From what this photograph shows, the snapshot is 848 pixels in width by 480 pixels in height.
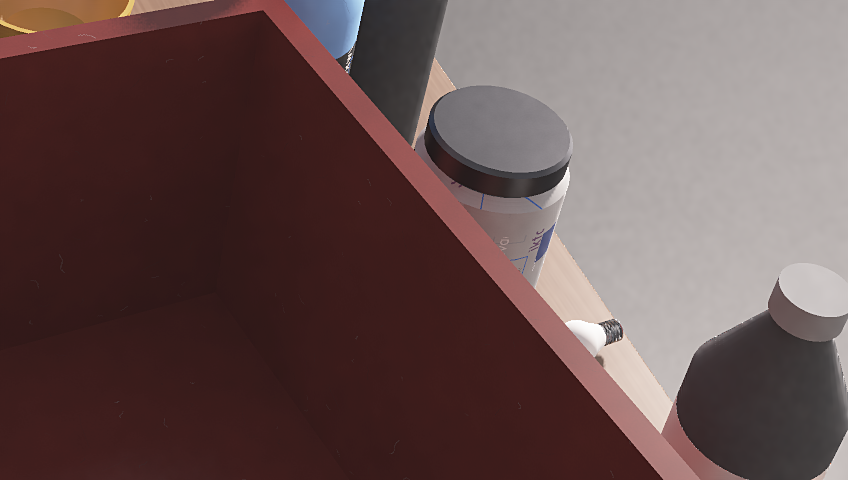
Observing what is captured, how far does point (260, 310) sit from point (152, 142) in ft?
0.334

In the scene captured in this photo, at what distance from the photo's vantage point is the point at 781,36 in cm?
275.4

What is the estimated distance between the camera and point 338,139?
2.494ft

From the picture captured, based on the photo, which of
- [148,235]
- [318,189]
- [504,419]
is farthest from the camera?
[148,235]

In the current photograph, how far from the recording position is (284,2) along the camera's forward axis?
0.797 metres

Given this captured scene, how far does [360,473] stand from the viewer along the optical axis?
0.812 m

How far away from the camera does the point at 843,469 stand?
208.0cm

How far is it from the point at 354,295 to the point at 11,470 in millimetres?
166

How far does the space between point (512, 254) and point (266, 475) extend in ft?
0.495

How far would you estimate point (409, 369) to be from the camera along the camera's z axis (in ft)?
2.475

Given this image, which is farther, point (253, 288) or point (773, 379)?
point (253, 288)

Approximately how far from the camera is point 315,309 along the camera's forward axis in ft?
2.664

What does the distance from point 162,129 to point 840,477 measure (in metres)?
1.429

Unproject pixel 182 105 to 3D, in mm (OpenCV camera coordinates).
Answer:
(-105, -59, 801)

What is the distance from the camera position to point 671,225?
7.727ft

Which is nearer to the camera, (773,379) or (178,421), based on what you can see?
(773,379)

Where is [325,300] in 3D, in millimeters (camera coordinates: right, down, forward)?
(-43, 26, 802)

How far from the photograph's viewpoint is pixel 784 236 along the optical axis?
93.89 inches

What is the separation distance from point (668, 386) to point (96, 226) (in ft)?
4.545

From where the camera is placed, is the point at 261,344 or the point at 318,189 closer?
the point at 318,189

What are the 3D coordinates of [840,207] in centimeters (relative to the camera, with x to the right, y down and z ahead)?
(55.6, -4.3, 245.7)

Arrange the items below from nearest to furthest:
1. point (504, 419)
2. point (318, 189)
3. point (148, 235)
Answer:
point (504, 419) → point (318, 189) → point (148, 235)

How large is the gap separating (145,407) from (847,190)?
1.806 meters
